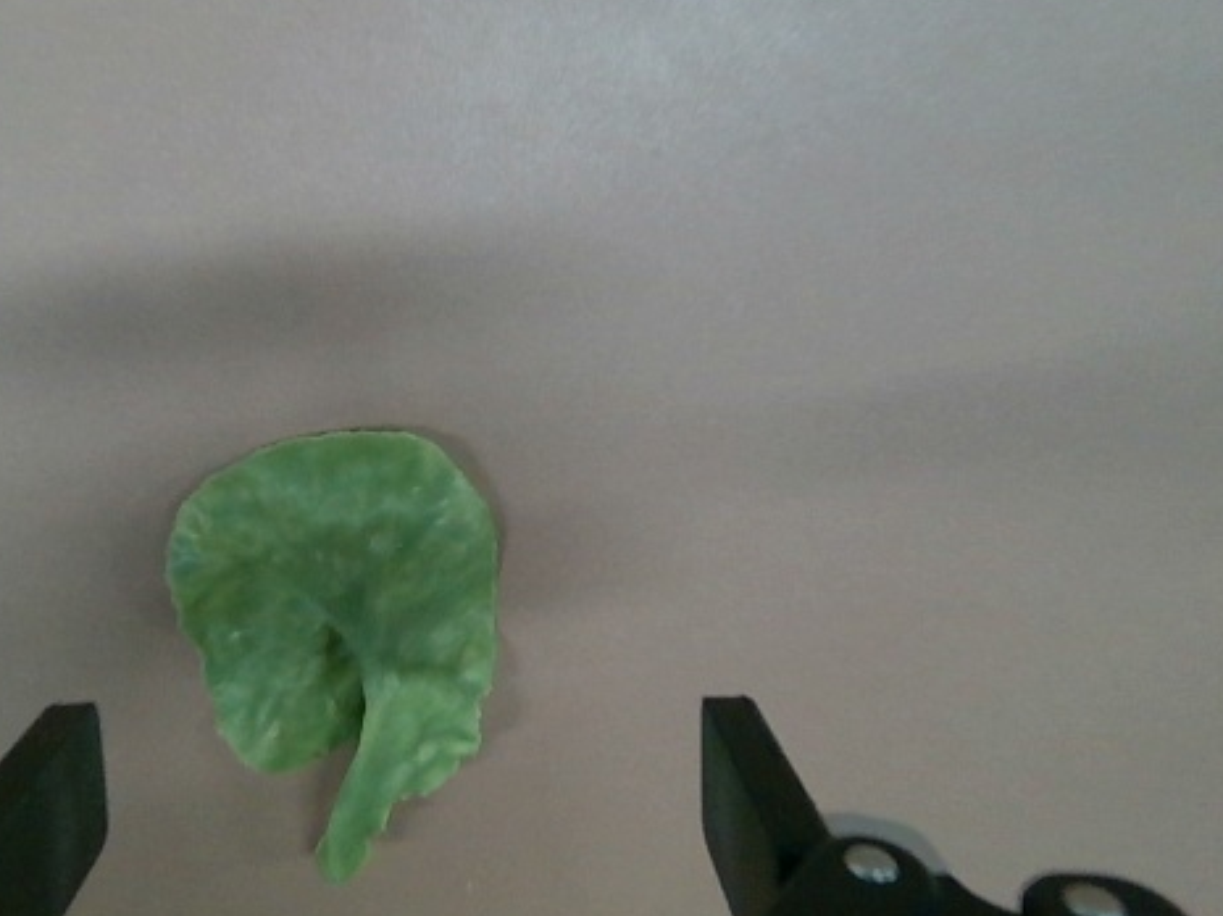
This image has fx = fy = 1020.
Give the depth of the leaf relative to the camera.
Maybe 30.3 cm.

What's the leaf's width?
The leaf: about 10.7 cm.

